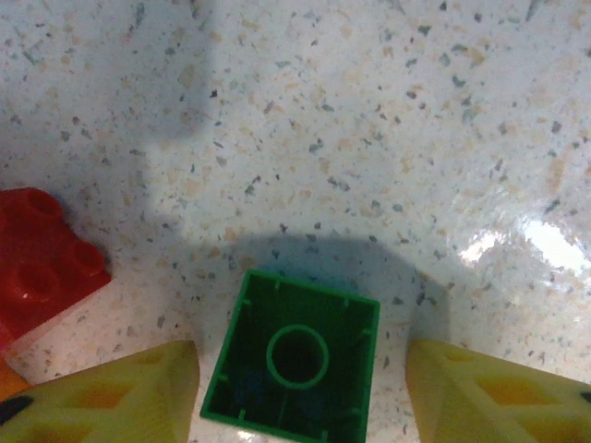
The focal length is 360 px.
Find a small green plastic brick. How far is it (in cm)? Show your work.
Position in the image: (268, 360)
Endpoints: (224, 342), (370, 379)
Apparent span = sqrt((370 - 224)^2 + (379 - 342)^2) = 151 px
Physical span ≈ 3.1 cm
Depth = focal length * physical span / apparent span = 360 * 3.1 / 151 = 7.4 cm
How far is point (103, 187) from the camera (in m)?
0.091
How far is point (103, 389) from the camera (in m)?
0.071
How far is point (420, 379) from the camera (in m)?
0.085
